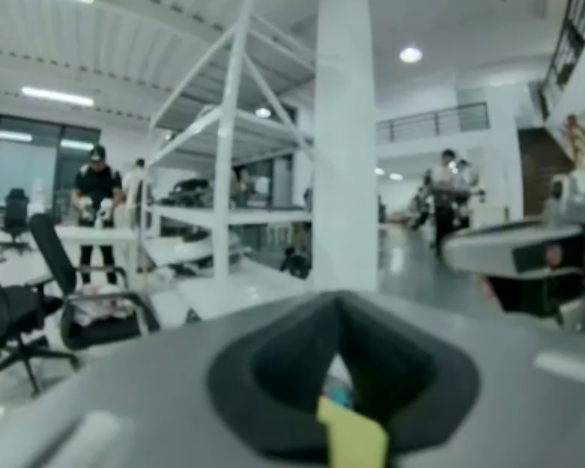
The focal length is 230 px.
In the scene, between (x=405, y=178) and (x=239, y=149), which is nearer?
(x=239, y=149)

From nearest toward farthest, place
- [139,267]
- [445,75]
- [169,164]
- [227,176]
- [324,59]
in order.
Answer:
[227,176], [324,59], [169,164], [139,267], [445,75]

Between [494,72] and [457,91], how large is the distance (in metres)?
1.186

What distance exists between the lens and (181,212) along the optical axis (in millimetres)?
1120

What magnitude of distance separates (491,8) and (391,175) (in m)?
5.574

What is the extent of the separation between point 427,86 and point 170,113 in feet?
22.955

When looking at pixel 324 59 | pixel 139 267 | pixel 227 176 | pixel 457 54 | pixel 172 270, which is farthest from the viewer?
pixel 457 54

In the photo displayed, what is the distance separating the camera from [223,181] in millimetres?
790

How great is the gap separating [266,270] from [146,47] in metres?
2.982

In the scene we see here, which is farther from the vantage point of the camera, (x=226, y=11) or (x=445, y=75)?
(x=445, y=75)

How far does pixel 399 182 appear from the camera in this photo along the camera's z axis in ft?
20.568

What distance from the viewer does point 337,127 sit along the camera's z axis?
36.07 inches

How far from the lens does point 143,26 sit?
164.0 cm

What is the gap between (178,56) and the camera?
2.263m

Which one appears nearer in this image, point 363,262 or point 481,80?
point 363,262

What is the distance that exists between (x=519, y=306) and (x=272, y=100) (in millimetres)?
1018

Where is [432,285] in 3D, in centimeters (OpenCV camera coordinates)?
(133.2, 55.8, 199.2)

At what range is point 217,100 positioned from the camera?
155.2 cm

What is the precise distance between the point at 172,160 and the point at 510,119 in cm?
355.8

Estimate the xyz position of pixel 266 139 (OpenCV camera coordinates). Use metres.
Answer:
(-0.156, -0.522, 1.199)

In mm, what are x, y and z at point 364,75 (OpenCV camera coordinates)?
(352, -799, 927)

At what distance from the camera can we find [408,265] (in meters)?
2.708

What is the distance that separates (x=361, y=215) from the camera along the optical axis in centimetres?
100.5
